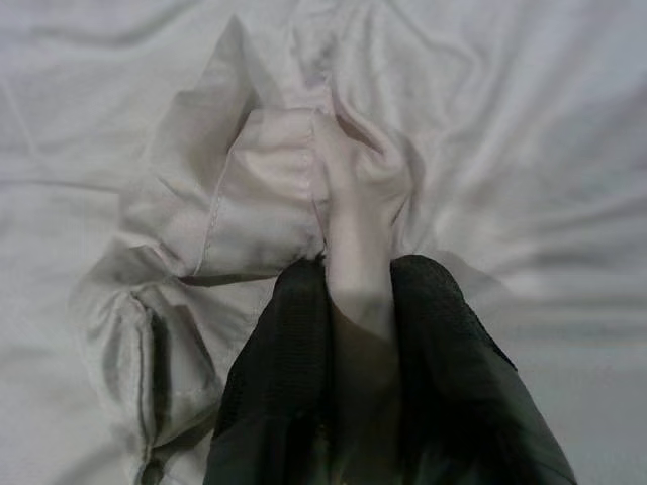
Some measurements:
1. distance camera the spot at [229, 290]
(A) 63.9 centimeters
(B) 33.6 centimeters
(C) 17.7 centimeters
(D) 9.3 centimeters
D
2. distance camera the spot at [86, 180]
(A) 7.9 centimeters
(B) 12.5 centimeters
B
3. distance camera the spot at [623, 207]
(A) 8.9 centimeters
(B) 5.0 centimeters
A
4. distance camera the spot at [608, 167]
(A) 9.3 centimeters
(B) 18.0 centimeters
A
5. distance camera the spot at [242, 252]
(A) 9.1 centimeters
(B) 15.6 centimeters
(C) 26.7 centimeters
A
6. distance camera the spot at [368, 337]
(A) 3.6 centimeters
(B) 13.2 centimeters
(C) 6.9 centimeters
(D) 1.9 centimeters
C
